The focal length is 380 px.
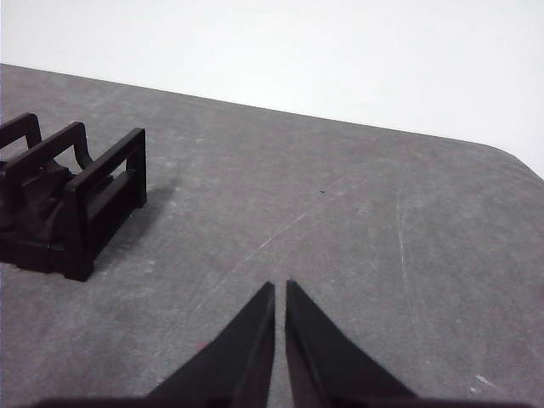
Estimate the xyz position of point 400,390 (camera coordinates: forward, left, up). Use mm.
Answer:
(68, -21, -33)

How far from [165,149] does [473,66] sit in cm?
54.5

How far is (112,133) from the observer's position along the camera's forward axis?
0.509 meters

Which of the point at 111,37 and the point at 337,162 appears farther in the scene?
the point at 111,37

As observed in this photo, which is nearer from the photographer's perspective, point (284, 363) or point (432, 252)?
point (284, 363)

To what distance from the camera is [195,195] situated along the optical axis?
0.412 m

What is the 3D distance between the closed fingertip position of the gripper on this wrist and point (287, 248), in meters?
0.236

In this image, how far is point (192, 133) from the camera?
0.557m

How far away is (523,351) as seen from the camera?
0.297 m

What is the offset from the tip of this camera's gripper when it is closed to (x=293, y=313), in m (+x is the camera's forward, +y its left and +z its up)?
(-0.025, -0.003, 0.001)

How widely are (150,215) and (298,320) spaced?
0.995 feet

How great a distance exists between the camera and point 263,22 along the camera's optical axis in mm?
648

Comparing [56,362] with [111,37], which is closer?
[56,362]

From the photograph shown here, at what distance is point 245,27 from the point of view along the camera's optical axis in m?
0.653

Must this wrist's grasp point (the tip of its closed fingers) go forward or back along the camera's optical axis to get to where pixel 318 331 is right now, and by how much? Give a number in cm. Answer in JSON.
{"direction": "back", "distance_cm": 3.6}

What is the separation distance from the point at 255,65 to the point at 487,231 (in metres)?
0.461

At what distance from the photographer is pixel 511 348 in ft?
0.979

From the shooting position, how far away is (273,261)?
1.114ft

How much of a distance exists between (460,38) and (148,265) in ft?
2.063

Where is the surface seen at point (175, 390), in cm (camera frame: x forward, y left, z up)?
(6.9, 1.8, -3.3)

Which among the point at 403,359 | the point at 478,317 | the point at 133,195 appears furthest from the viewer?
the point at 133,195

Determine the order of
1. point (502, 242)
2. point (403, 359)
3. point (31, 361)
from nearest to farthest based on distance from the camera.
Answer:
point (31, 361), point (403, 359), point (502, 242)

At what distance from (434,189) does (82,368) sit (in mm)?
463

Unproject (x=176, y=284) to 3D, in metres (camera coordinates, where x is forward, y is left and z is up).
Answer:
(0.297, 0.079, -0.063)

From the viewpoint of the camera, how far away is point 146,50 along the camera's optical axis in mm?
675

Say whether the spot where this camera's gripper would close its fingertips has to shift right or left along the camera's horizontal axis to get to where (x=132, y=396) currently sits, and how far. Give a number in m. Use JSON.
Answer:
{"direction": "left", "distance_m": 0.084}

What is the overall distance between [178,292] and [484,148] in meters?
0.661
